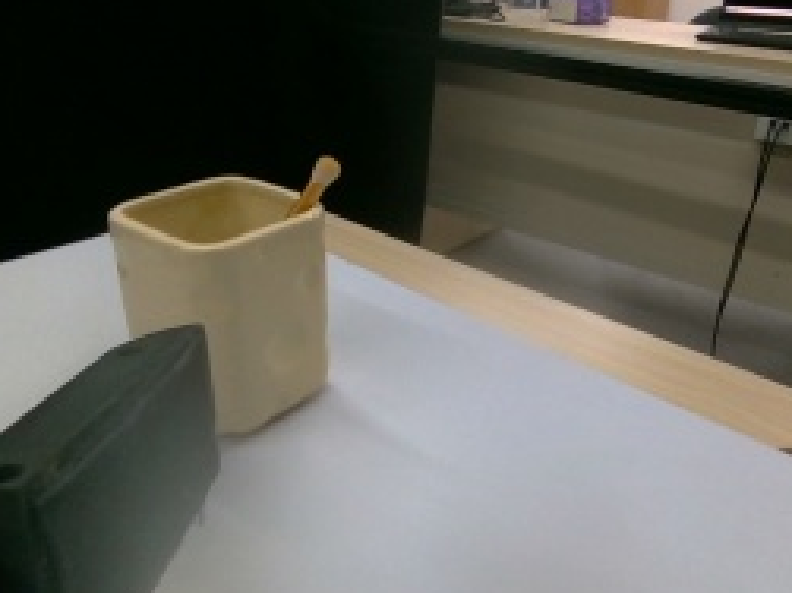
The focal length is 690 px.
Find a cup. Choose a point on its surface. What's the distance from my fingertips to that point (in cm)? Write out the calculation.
Where the fingertips would meet: at (517, 348), depth ≈ 11.2 cm
Cup: at (219, 260), depth ≈ 30.0 cm
Ahead = object depth - fingertip depth = 30.0 - 11.2 = 18.8 cm
Right of the fingertips ≈ -11.6 cm
Down from the fingertips ≈ -2.7 cm
Total distance = √(ahead² + right² + down²) = √(18.8² + (-11.6)² + (-2.7)²) = 22.3 cm
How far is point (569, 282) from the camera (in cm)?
194.8
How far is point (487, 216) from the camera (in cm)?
177.8
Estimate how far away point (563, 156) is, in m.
1.589
